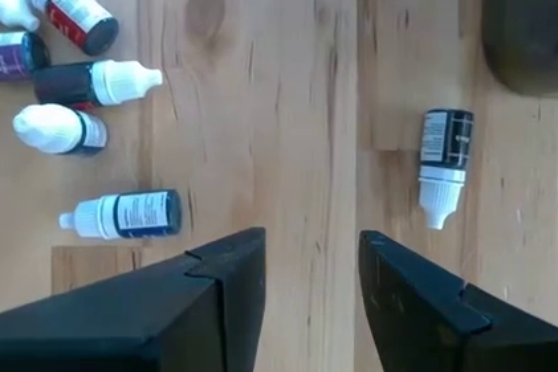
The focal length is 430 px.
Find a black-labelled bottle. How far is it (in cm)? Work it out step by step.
Position in the image: (126, 216)
Endpoints: (118, 195), (122, 237)
Size in pixels = sqrt((122 - 118)**2 + (237 - 195)**2) = 42 px
Actual size ~ 1.7 cm
Depth = focal length * actual size / size in pixels = 430 * 1.7 / 42 = 17.4 cm
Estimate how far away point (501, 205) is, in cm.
18.7
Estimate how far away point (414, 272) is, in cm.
8.0
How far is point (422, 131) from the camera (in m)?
0.19
